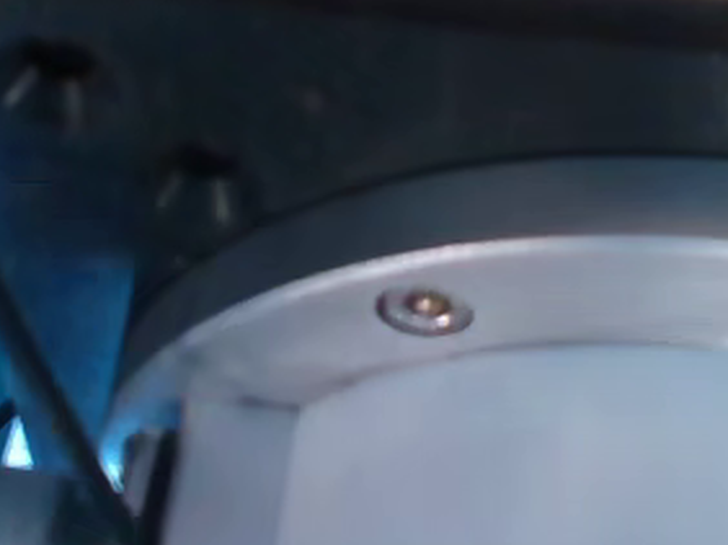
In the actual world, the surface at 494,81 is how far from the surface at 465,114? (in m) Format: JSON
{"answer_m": 0.005}

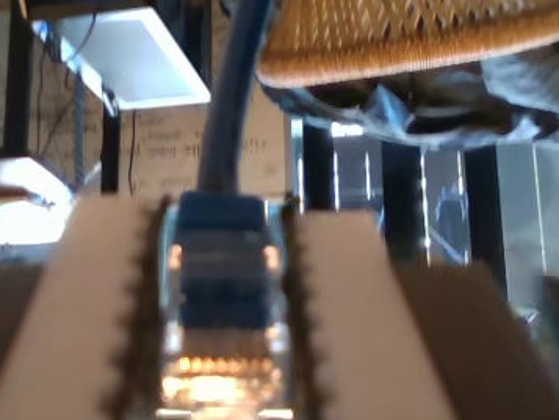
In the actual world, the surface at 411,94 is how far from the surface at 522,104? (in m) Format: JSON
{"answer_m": 0.214}

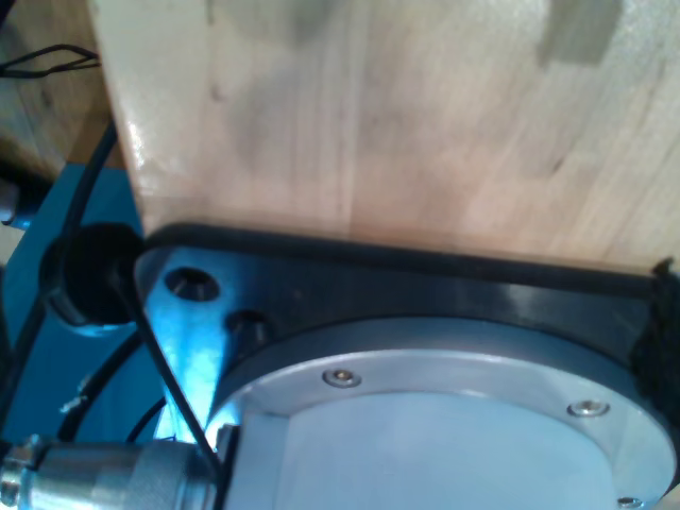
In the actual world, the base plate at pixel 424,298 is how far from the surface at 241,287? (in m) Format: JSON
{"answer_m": 0.041}

